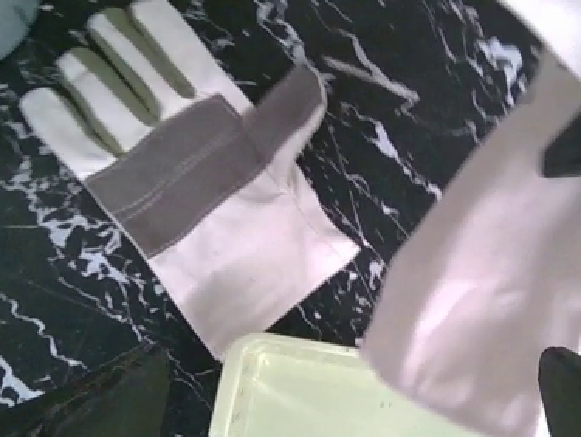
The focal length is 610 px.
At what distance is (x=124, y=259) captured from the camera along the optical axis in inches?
17.87

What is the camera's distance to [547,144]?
24.0 cm

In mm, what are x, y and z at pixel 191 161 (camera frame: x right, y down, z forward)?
(-71, -40, 457)

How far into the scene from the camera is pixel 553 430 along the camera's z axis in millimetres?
129

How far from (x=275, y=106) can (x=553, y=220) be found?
26.8 cm

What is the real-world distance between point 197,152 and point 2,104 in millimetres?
150

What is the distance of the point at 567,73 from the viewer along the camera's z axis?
0.249m

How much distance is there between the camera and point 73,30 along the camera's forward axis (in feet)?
1.623

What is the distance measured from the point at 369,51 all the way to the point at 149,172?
0.196 m

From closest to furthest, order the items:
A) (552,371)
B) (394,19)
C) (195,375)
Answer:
(552,371)
(195,375)
(394,19)

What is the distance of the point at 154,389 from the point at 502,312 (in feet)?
0.515

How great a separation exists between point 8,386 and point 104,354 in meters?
0.068

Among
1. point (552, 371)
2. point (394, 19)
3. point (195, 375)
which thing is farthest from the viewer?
point (394, 19)

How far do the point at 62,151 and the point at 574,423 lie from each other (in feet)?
1.349

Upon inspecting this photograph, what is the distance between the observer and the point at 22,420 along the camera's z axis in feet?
0.318

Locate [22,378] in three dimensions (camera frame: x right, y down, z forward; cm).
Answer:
(-18.6, 11.3, 43.4)

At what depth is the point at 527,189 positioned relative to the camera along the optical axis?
0.248 m

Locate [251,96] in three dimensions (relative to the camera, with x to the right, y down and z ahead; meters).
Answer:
(-0.029, -0.092, 0.484)

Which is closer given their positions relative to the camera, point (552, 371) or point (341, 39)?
point (552, 371)

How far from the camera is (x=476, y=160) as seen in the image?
27.5 cm

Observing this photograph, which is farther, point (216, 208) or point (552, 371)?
point (216, 208)

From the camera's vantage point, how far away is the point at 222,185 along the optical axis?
1.483ft

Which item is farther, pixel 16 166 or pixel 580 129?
pixel 16 166
